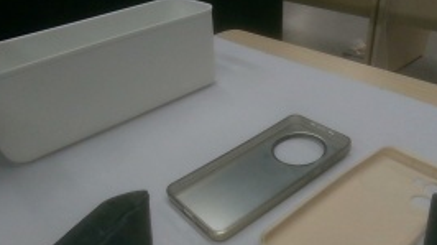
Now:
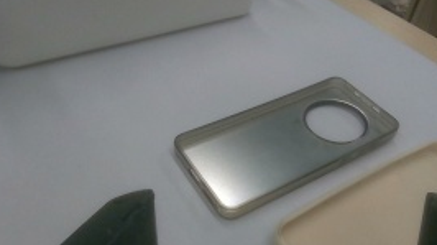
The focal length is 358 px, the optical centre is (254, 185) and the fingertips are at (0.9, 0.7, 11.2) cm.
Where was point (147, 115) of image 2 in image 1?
[141, 176]
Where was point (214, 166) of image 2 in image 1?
[203, 203]
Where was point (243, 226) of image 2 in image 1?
[233, 244]
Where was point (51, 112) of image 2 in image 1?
[63, 189]
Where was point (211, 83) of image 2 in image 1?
[191, 140]
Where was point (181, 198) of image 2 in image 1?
[178, 233]
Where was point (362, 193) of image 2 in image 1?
[329, 198]
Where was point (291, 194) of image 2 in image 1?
[270, 212]
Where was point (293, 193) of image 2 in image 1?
[271, 211]
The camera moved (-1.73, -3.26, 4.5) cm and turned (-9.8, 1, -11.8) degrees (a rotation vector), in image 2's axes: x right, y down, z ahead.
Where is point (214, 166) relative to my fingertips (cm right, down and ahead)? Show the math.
In image 1: (203, 203)
Lens distortion: small
With the camera's turn undone = (203, 203) rotated by (9.8, -1, 11.8) degrees = (200, 130)
Parallax in y = 130 - 166 = -36 px
Pixels from centre = 130 - 185 = -55 px
Depth = (focal length * move down - pixels from centre * move ahead) / parallax = (358 * (-3.26) - (-55) * 4.5) / (-36) = (-1167.08 - (-247.5)) / (-36) = -919.58 / (-36) = 25.5 cm
Right of the camera = (x - centre x) * depth / focal length = (214 - 254) * 25.5 / 358 = -2.8 cm
Down from the camera = (y - centre y) * depth / focal length = (166 - 185) * 25.5 / 358 = -1.4 cm
Offset = (right, down, depth) - fingertips = (-2.8, -1.4, 25.5) - (0.9, 0.7, 11.2) = (-3.7, -2.1, 14.3) cm
Between the fingers? no
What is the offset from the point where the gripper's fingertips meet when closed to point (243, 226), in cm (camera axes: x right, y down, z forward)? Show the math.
In image 1: (233, 244)
Lens distortion: small
With the camera's turn undone = (233, 244) rotated by (9.8, -1, 11.8) degrees = (222, 177)
Parallax in y = 177 - 226 = -49 px
Pixels from centre = 177 - 185 = -8 px
Depth = (focal length * move down - pixels from centre * move ahead) / parallax = (358 * (-3.26) - (-8) * 4.5) / (-49) = (-1167.08 - (-36)) / (-49) = -1131.08 / (-49) = 23.1 cm
Right of the camera = (x - centre x) * depth / focal length = (243 - 254) * 23.1 / 358 = -0.7 cm
Down from the camera = (y - centre y) * depth / focal length = (226 - 185) * 23.1 / 358 = 2.6 cm
Offset = (right, down, depth) - fingertips = (-0.7, 2.6, 23.1) - (0.9, 0.7, 11.2) = (-1.6, 1.9, 11.9) cm
Between the fingers? no
